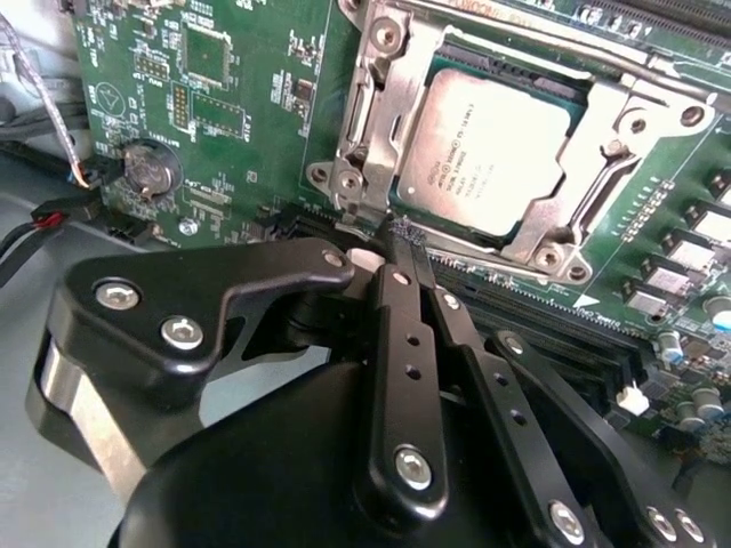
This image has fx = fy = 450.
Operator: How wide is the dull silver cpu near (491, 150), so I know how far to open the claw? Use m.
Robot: Just about 0.044 m.
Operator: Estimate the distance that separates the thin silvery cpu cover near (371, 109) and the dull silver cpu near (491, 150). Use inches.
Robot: 1.5 in
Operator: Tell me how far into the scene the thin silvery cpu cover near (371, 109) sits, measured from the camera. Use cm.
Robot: About 13.3 cm.
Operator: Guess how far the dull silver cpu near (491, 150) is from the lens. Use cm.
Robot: 12.8 cm from the camera.
